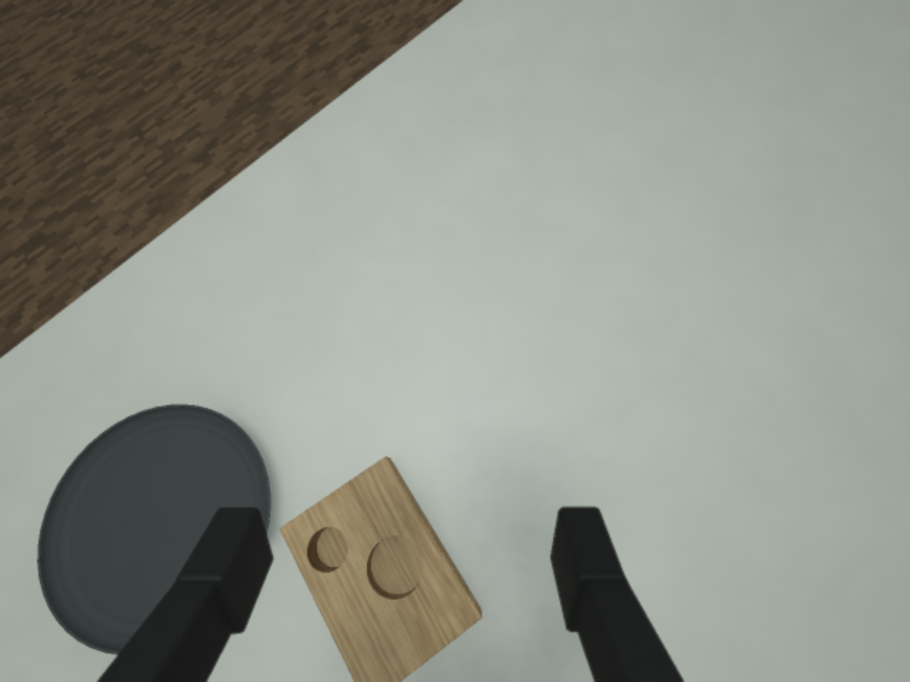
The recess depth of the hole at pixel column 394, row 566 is 12mm.
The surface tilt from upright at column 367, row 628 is 90 deg.
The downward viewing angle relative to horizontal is 71 deg.
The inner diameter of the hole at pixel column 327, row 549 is 24mm.
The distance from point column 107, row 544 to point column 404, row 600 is 195mm.
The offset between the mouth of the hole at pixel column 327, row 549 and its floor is 17mm.
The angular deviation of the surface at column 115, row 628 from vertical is 67 deg.
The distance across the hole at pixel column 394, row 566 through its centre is 33mm.
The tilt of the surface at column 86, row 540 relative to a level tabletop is 0 deg.
